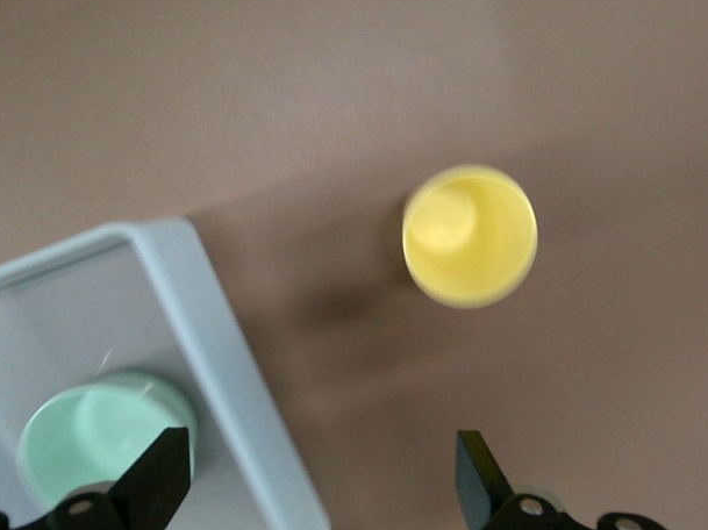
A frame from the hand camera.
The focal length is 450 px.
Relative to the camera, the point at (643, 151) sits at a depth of 0.324 meters.
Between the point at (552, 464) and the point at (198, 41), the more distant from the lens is the point at (552, 464).
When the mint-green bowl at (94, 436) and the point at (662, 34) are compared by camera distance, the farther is the mint-green bowl at (94, 436).
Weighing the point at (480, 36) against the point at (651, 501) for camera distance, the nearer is the point at (480, 36).
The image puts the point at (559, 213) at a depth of 0.333 meters.
